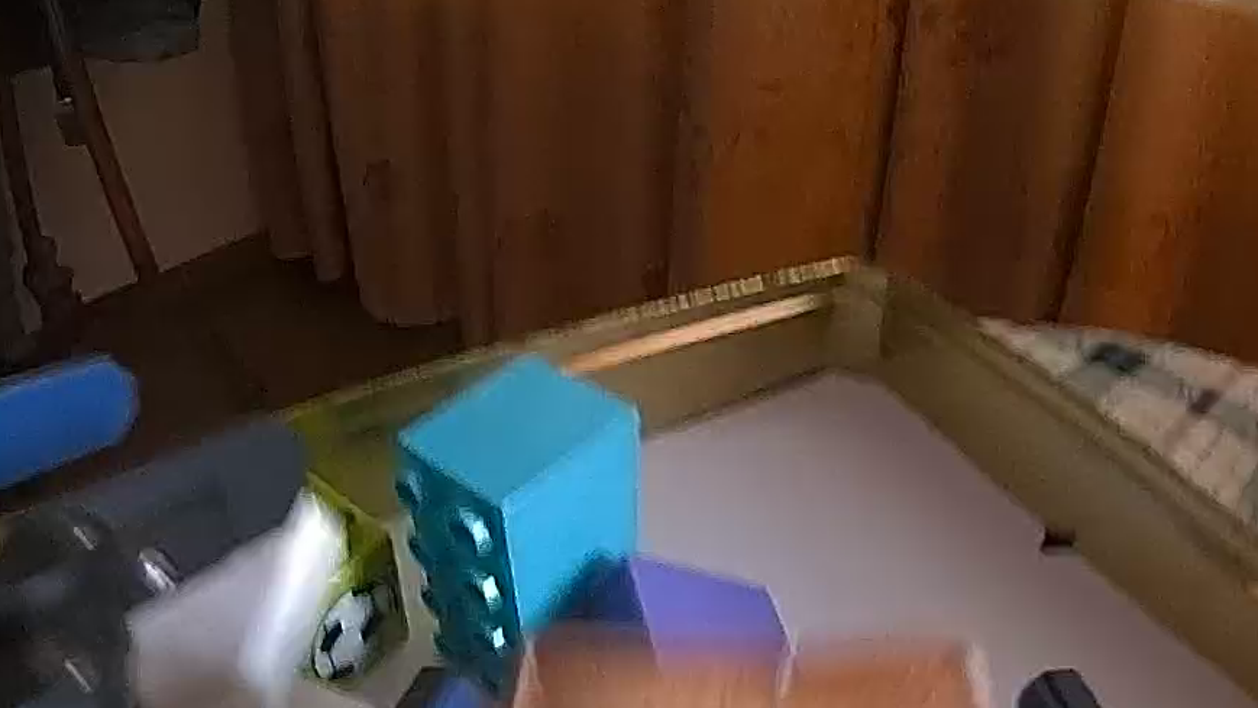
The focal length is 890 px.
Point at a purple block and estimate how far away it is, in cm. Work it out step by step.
Position in the image: (689, 610)
Endpoints: (586, 585), (786, 636)
Size in pixels = √((786 − 586)² + (636 − 585)²) = 206 px
True size ≈ 4.4 cm
Depth = focal length × true size / size in pixels = 890 × 4.4 / 206 = 19.0 cm
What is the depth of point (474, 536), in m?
0.15
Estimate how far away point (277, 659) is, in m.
0.13
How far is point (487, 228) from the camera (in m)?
1.08
